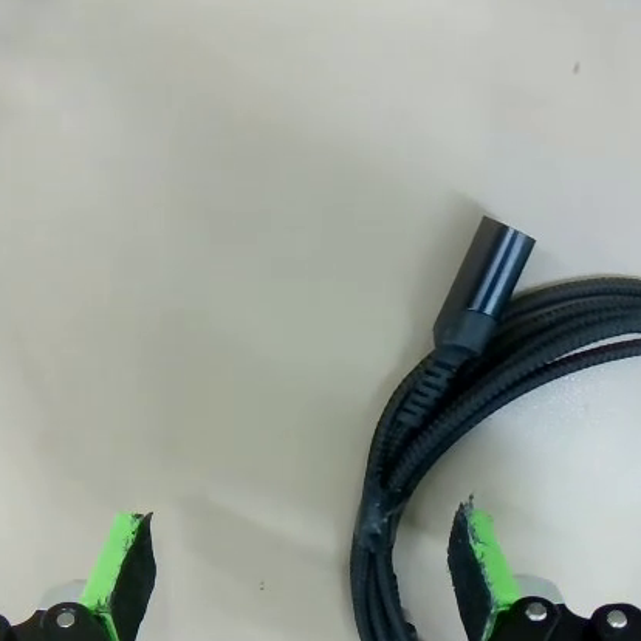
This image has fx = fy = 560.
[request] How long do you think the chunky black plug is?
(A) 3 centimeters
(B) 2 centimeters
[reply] A
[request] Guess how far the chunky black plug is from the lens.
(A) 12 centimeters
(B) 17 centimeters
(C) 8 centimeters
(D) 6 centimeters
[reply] A
